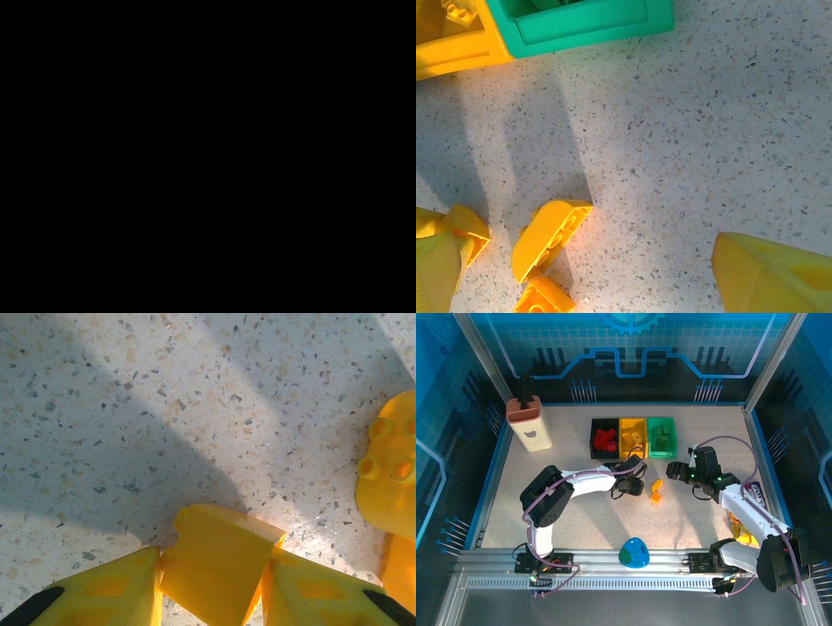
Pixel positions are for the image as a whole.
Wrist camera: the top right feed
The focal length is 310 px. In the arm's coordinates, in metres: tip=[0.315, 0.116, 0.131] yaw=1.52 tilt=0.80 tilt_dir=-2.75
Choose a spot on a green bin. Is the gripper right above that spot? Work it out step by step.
Green bin: pixel (588, 19)
Going straight down, the gripper lands at: (660, 229)
Offset right in the picture ≈ -0.030 m
Offset up in the picture ≈ 0.135 m
Picture right, in the arm's axes = (cos(yaw), sin(yaw)) = (cos(1.52), sin(1.52)) = (0.051, 0.999)
Picture up, in the arm's axes = (-sin(yaw), cos(yaw)) = (-0.999, 0.051)
Move = offset right × picture right + offset up × picture up = -0.030 × (0.051, 0.999) + 0.135 × (-0.999, 0.051) = (-0.136, -0.023) m
New position = tip + move = (0.315, 0.116) + (-0.136, -0.023) = (0.179, 0.093) m
Distance to move = √((-0.136)² + (-0.023)²) = 0.138 m
Lined up (within 0.02 m)? 0.138 ≥ 0.02, so no
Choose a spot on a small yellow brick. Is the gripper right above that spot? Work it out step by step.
Small yellow brick: pixel (540, 307)
Going straight down, the gripper lands at: (660, 229)
Offset right in the picture ≈ -0.078 m
Offset up in the picture ≈ -0.049 m
Picture right, in the arm's axes = (cos(yaw), sin(yaw)) = (cos(1.52), sin(1.52)) = (0.051, 0.999)
Picture up, in the arm's axes = (-sin(yaw), cos(yaw)) = (-0.999, 0.051)
Move = offset right × picture right + offset up × picture up = -0.078 × (0.051, 0.999) + (-0.049) × (-0.999, 0.051) = (0.045, -0.080) m
New position = tip + move = (0.315, 0.116) + (0.045, -0.080) = (0.360, 0.036) m
Distance to move = √(0.045² + (-0.080)²) = 0.092 m
Lined up (within 0.02 m)? 0.092 ≥ 0.02, so no
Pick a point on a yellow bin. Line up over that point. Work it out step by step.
Yellow bin: pixel (436, 59)
Going straight down, the gripper lands at: (660, 229)
Offset right in the picture ≈ -0.169 m
Offset up in the picture ≈ 0.139 m
Picture right, in the arm's axes = (cos(yaw), sin(yaw)) = (cos(1.52), sin(1.52)) = (0.051, 0.999)
Picture up, in the arm's axes = (-sin(yaw), cos(yaw)) = (-0.999, 0.051)
Move = offset right × picture right + offset up × picture up = -0.169 × (0.051, 0.999) + 0.139 × (-0.999, 0.051) = (-0.147, -0.162) m
New position = tip + move = (0.315, 0.116) + (-0.147, -0.162) = (0.168, -0.046) m
Distance to move = √((-0.147)² + (-0.162)²) = 0.219 m
Lined up already (within 0.02 m)? 0.219 ≥ 0.02, so no
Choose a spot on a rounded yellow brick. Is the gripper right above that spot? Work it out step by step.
Rounded yellow brick: pixel (552, 236)
Going straight down, the gripper lands at: (660, 229)
Offset right in the picture ≈ -0.062 m
Offset up in the picture ≈ -0.003 m
Picture right, in the arm's axes = (cos(yaw), sin(yaw)) = (cos(1.52), sin(1.52)) = (0.051, 0.999)
Picture up, in the arm's axes = (-sin(yaw), cos(yaw)) = (-0.999, 0.051)
Move = offset right × picture right + offset up × picture up = -0.062 × (0.051, 0.999) + (-0.003) × (-0.999, 0.051) = (0.000, -0.062) m
New position = tip + move = (0.315, 0.116) + (0.000, -0.062) = (0.315, 0.054) m
Distance to move = √(0.000² + (-0.062)²) = 0.062 m
Lined up (within 0.02 m)? 0.062 ≥ 0.02, so no
